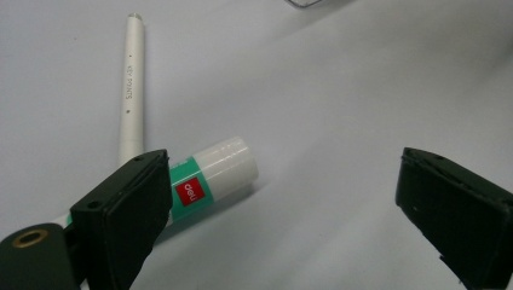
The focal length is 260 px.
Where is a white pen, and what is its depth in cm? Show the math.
Location: (132, 91)
Opposite edges: (124, 89), (143, 89)
Size in the image = 143 - 124 = 19 px
Physical size: about 1.1 cm
Distance from the camera = focal length * physical size / size in the image = 260 * 1.1 / 19 = 15.1 cm
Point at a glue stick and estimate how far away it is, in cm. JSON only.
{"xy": [212, 178], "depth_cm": 12.1}
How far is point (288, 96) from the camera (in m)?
0.181
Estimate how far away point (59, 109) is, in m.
0.165
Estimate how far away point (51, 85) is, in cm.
17.4
